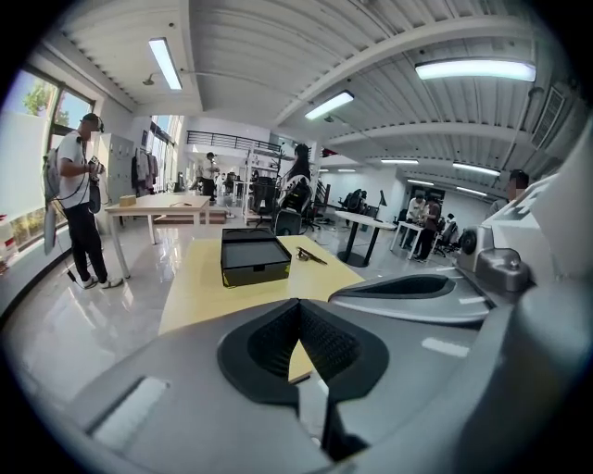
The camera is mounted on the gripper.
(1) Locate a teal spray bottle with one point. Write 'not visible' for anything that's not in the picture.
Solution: not visible
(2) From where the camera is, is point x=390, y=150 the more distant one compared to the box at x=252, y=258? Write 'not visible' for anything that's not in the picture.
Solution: Yes
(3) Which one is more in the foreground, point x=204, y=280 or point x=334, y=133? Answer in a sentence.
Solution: The closer one is point x=204, y=280.
